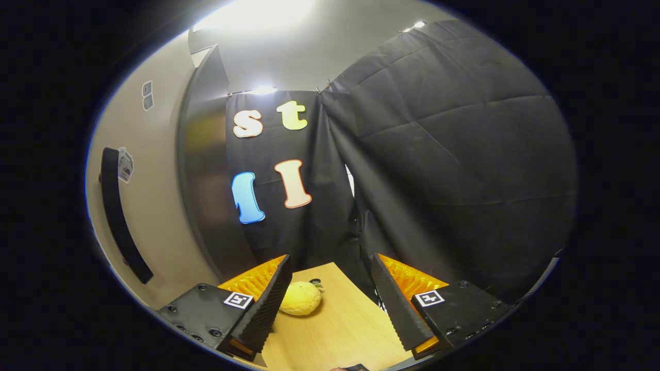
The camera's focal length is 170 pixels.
Question: the depth at point (256, 247)? In inches, please.
Answer: 32.5

Question: Let me know whether point (381, 129) is farther from the camera than 10 inches. Answer yes or no.
Answer: Yes

Question: Distance of point (247, 290) from the lens? In inches, please.
Answer: 3.0

